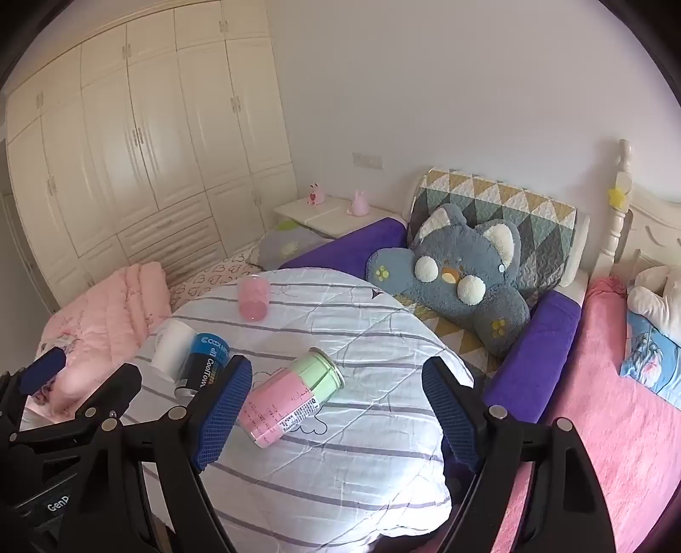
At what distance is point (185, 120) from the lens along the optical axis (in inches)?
53.94

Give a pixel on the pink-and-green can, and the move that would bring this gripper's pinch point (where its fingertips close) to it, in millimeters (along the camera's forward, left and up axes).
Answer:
(290, 398), offset (139, 51, -80)

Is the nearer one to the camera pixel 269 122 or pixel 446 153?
pixel 446 153

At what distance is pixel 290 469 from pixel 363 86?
157.4cm

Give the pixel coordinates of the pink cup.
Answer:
(253, 302)

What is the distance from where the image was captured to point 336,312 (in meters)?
0.46

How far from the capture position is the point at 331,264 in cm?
90.3

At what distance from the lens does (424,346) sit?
36.8 centimetres

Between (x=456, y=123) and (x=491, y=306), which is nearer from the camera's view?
(x=491, y=306)

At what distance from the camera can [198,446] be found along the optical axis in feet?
0.20

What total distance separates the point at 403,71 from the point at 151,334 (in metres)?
1.39

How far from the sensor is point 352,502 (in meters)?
0.21

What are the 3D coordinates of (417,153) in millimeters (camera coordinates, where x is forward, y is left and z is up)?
(1082, -389, 660)

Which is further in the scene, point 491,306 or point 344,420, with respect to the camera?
point 491,306

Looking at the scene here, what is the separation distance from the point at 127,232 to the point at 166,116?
90.0cm

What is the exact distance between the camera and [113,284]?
106.7 cm

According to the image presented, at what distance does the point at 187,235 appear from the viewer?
5.827 ft

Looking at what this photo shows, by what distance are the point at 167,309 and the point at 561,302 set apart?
147.0 centimetres

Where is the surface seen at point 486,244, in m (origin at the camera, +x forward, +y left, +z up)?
(0.704, -0.461, 0.145)
